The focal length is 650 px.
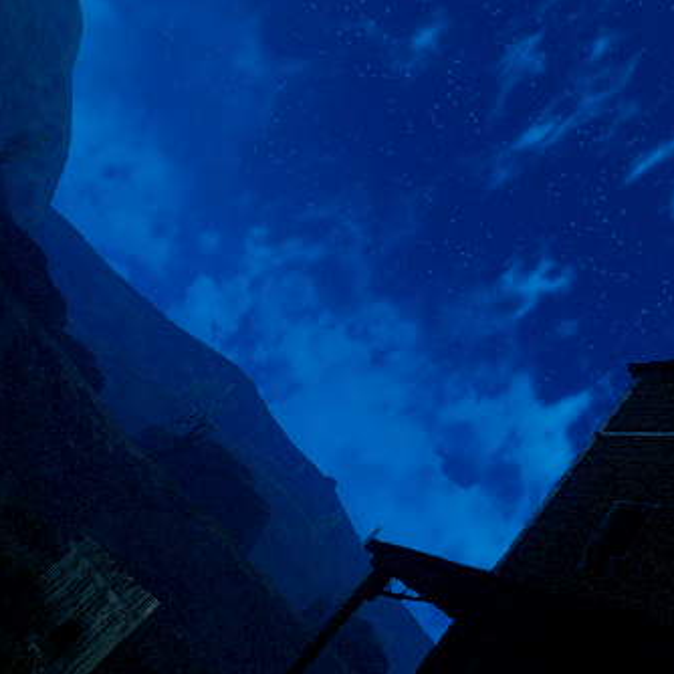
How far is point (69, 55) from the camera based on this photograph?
72584mm

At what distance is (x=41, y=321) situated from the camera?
31.9 meters

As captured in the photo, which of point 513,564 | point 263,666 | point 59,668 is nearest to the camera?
point 59,668

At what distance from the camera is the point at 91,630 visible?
519 centimetres

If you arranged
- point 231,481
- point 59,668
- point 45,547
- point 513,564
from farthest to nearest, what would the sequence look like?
point 231,481 > point 45,547 > point 513,564 > point 59,668

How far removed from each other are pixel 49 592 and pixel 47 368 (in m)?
22.8

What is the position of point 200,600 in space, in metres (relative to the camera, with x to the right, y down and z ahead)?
(-5.22, 10.32, 24.75)

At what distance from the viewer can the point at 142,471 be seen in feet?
97.1

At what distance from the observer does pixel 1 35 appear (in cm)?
5496

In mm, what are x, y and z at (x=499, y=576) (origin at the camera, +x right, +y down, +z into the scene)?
(2076, 3073, 7873)

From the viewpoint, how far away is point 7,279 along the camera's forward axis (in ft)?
101

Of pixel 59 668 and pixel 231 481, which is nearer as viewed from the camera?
pixel 59 668

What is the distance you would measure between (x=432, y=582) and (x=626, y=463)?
523cm

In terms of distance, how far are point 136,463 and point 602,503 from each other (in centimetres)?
2338

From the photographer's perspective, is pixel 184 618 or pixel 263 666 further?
pixel 263 666

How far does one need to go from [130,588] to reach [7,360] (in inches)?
803

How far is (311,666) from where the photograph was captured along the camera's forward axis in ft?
90.0

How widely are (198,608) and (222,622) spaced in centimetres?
144

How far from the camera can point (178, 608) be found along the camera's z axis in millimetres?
23661

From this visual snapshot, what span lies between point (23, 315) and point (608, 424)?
2425 centimetres

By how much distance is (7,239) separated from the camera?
32119 millimetres

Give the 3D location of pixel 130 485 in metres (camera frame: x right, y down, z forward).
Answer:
(-8.72, 6.47, 27.78)
